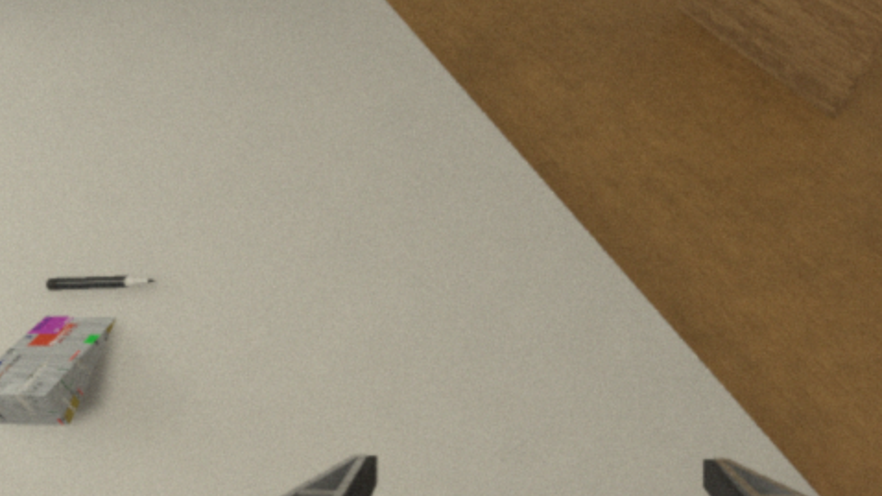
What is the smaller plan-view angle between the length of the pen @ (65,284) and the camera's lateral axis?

3 degrees

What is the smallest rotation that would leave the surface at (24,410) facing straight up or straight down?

90 degrees

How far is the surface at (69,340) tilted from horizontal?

25 degrees

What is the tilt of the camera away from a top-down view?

41 degrees

